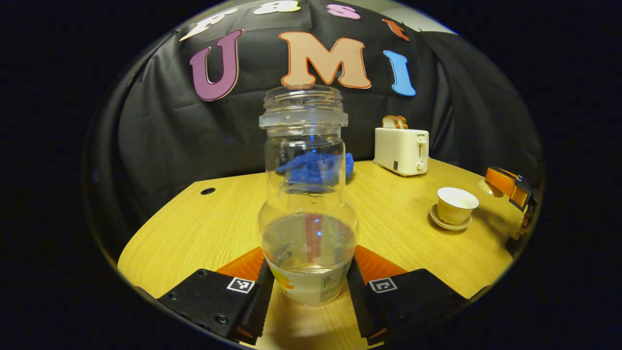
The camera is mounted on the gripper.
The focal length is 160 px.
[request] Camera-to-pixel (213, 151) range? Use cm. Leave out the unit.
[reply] 46.0
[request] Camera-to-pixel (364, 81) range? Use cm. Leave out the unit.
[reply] 44.3
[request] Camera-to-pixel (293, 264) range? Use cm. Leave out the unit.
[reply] 7.7
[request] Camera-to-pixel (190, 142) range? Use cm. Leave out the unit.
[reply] 41.5
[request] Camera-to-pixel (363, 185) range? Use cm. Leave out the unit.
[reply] 39.1
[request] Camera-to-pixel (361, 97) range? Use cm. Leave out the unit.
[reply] 47.4
